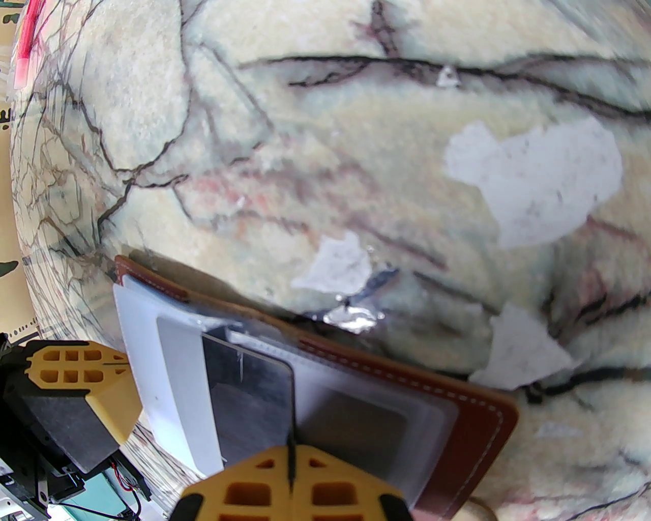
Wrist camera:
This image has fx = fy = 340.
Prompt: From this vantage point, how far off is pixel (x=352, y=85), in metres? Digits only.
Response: 0.062

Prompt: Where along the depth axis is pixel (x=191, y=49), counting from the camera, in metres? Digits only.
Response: 0.085

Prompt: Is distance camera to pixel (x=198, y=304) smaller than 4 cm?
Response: No.

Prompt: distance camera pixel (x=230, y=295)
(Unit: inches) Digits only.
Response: 4.0

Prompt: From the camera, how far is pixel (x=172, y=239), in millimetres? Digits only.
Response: 114

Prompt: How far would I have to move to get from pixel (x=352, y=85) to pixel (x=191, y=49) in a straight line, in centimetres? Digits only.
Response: 5.7

